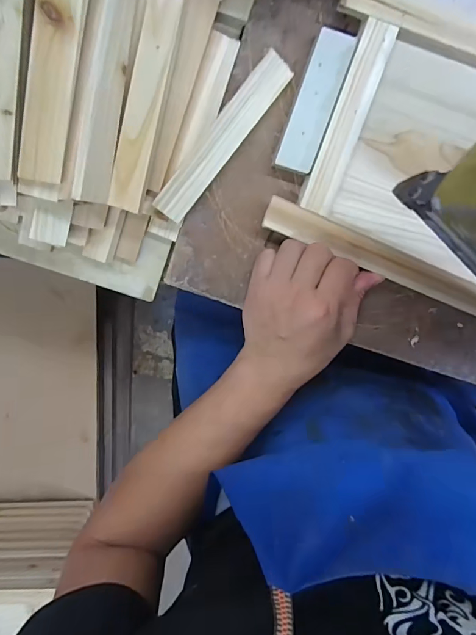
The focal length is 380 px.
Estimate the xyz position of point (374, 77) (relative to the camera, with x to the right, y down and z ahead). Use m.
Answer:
(0.111, -0.197, 0.303)

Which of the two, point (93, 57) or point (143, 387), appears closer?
point (93, 57)

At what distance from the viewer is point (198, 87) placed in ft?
0.96

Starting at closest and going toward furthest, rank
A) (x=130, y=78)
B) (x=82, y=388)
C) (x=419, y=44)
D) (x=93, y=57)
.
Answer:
(x=93, y=57) → (x=130, y=78) → (x=419, y=44) → (x=82, y=388)

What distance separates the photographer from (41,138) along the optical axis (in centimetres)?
24.5

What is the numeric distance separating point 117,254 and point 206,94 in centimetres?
15.5

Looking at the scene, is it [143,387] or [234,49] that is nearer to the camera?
[234,49]

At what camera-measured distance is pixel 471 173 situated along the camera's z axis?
20.6cm

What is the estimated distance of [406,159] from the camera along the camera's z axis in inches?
12.98

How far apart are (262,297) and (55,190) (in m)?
0.18

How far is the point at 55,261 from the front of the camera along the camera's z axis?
34.1cm

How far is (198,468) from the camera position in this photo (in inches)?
13.37

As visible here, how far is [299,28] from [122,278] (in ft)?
0.86

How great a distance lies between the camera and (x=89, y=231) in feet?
1.05

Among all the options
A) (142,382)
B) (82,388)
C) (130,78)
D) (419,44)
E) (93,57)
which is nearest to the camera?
(93,57)

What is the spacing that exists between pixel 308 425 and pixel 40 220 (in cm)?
29.8

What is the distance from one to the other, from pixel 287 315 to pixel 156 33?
234 mm

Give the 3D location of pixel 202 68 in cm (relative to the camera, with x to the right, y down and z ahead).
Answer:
(-2.9, -19.9, 28.9)

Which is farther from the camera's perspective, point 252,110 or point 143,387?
point 143,387

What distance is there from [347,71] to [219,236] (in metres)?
0.17

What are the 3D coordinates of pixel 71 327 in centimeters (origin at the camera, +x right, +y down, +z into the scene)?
(-30.2, 1.6, 67.2)

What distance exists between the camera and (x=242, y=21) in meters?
0.30

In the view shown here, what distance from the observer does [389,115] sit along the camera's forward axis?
12.52 inches
